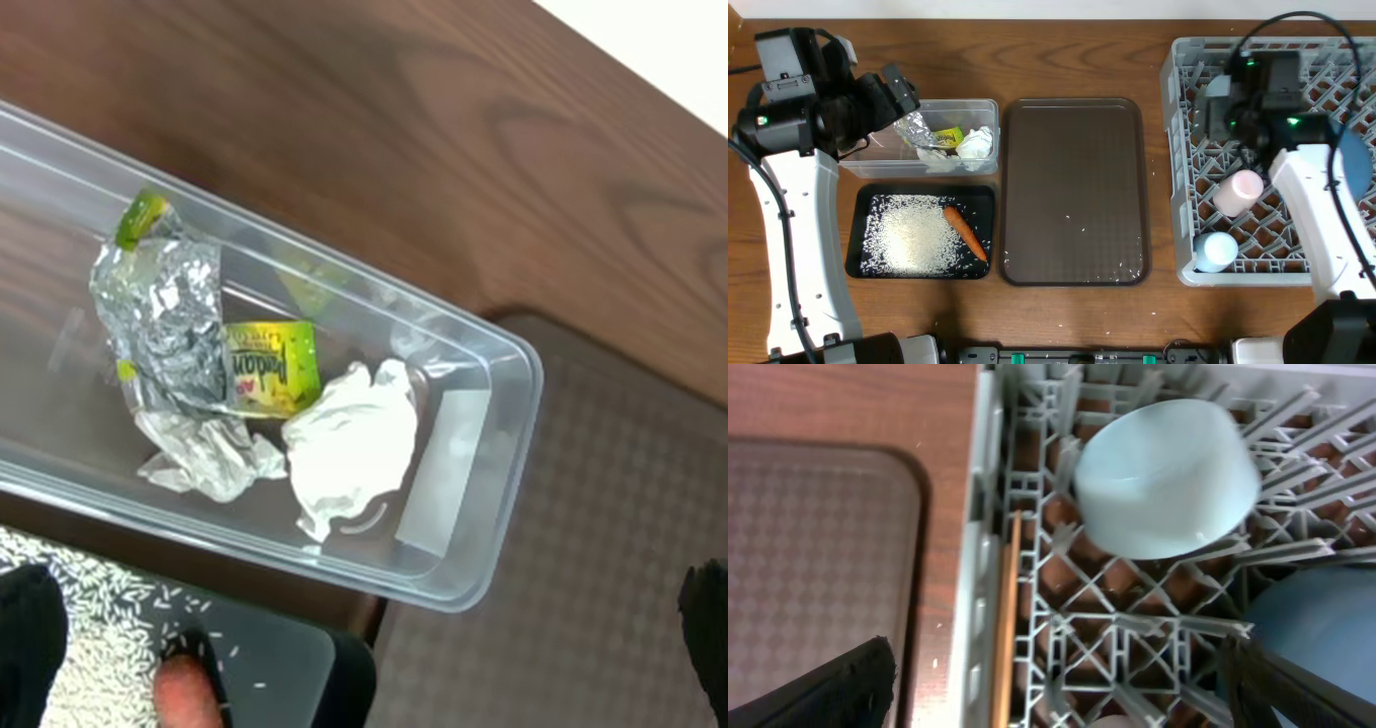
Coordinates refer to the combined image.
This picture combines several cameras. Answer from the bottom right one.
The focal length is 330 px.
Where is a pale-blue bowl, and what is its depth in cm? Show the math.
Location: (1166, 480)
Edge pixels: (1078, 504), (1250, 455)
Apparent size = √((1250 − 1078)² + (504 − 455)²) = 179 px
True size ≈ 10.4 cm
Depth = focal length × true size / apparent size = 330 × 10.4 / 179 = 19.2 cm
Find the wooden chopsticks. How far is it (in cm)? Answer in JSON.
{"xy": [1003, 637], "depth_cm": 24.7}
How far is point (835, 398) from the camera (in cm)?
29.8
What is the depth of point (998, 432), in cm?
22.0
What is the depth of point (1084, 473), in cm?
21.2
